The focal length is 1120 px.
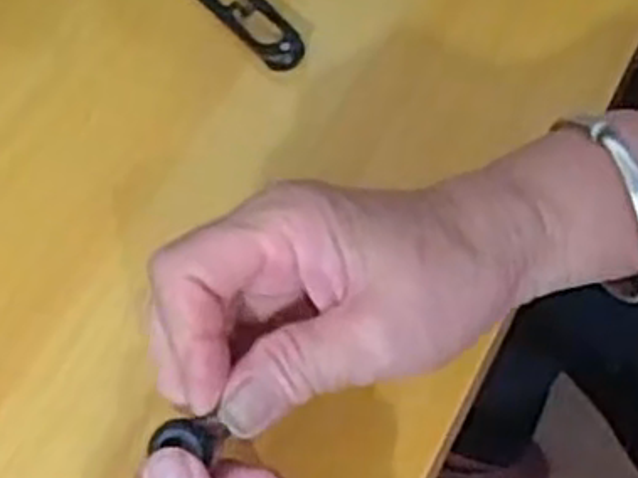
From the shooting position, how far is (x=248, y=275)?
0.304 metres

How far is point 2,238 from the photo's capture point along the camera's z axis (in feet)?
1.402

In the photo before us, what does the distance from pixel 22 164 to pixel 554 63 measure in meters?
0.216

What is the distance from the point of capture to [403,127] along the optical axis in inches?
17.17

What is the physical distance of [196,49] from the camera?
46.4cm

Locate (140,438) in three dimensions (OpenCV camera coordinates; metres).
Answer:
(-0.059, 0.066, 0.373)

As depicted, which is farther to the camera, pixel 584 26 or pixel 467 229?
pixel 584 26

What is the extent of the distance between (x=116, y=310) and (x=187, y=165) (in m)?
0.066

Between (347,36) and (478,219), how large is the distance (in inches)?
6.64

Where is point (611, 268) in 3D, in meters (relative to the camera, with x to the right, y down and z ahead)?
(0.088, 0.009, 0.335)

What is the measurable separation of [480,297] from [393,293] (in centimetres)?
2.8

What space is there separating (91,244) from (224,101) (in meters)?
0.080

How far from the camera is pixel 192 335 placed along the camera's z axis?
304mm

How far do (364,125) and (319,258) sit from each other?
14.6cm

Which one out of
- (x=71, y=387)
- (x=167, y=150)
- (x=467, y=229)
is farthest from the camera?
(x=167, y=150)

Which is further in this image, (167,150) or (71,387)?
(167,150)

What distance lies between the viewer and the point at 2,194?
0.439 m

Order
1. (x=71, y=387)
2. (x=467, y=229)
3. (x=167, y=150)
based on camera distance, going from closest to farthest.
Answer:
1. (x=467, y=229)
2. (x=71, y=387)
3. (x=167, y=150)

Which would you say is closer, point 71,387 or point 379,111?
point 71,387

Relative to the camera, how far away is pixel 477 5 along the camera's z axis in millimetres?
461

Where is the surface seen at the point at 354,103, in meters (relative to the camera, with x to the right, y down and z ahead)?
(0.014, -0.054, 0.444)

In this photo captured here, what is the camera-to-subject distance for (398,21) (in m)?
0.463

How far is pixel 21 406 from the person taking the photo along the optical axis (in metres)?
0.385
